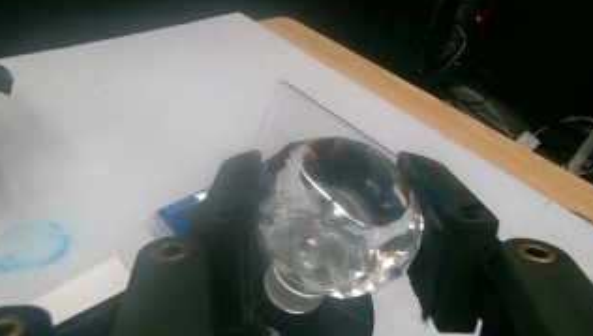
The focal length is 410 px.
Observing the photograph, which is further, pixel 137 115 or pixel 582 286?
pixel 137 115

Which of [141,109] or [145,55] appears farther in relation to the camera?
[145,55]

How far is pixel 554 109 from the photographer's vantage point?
1663 millimetres

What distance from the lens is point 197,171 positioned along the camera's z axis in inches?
14.41

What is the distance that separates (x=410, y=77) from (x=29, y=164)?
161.1 cm

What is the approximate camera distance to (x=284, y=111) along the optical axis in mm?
320

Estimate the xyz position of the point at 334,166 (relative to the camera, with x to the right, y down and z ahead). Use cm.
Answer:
(0.9, 0.0, 9.3)

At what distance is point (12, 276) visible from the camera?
0.882ft

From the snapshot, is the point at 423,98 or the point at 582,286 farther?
the point at 423,98

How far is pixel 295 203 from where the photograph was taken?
8.8 centimetres

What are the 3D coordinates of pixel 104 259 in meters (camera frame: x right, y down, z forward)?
(-0.136, 0.065, 0.286)

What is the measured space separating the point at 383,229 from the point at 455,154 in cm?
37.7

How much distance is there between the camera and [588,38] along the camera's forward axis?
4.893ft

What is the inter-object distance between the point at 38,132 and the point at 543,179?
520 millimetres

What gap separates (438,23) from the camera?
171.2cm

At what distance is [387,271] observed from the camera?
84 mm

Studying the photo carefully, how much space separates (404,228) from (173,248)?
46mm
